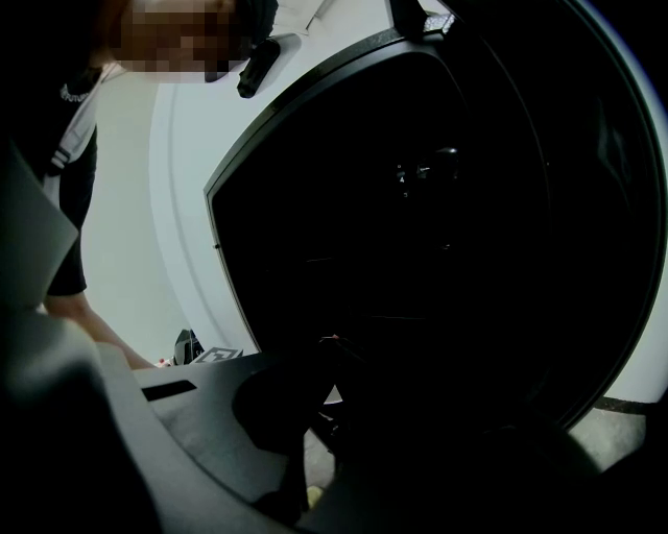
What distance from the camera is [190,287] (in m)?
0.487

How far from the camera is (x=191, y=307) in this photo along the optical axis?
49.0 cm

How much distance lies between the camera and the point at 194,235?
1.603 feet

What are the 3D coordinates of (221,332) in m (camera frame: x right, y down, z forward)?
(-0.480, 0.294, 0.554)

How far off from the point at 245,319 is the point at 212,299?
43.7 cm

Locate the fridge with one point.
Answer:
(438, 209)

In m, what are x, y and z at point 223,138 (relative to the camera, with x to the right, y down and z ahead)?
(-0.480, -0.541, 0.489)

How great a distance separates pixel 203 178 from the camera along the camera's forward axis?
478 mm

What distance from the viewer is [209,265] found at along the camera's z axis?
52.5cm

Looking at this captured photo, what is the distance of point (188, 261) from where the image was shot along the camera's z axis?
1.579 ft

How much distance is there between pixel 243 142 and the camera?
135mm

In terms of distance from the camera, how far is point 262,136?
0.120m
